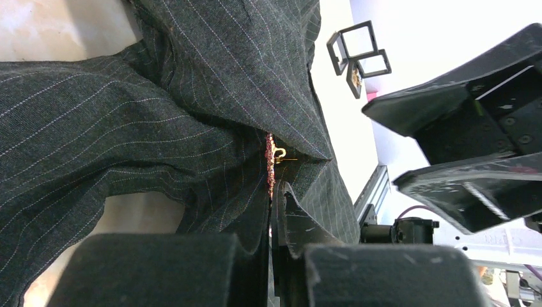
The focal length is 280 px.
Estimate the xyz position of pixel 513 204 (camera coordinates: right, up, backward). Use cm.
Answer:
(14.3, -3.1, -16.4)

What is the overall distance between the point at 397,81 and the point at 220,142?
72.2 cm

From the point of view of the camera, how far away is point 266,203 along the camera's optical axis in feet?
0.35

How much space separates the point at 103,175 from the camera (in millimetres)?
158

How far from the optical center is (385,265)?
0.111 ft

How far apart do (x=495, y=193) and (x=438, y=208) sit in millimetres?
36

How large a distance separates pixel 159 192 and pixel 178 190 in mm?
14

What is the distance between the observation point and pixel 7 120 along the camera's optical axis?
0.385 ft

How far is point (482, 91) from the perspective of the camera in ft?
0.63

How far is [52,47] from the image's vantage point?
0.567ft

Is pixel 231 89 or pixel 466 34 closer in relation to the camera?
pixel 231 89

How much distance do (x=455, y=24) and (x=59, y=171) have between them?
32.22 inches

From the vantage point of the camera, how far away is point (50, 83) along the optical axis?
0.13 meters

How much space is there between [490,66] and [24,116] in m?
0.26

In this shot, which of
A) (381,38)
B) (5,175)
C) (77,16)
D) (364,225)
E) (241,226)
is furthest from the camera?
(381,38)

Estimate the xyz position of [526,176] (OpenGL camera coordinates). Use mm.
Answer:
(129, -12, -141)

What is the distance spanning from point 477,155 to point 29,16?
302mm

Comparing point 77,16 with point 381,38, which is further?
point 381,38

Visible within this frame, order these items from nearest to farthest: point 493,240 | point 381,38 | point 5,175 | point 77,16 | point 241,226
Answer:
point 241,226
point 5,175
point 77,16
point 493,240
point 381,38

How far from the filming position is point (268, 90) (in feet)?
0.48

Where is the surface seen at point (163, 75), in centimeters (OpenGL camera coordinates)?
(-7.2, 5.0, -17.7)

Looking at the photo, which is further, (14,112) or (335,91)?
(335,91)

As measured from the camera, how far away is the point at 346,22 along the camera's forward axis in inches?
25.79
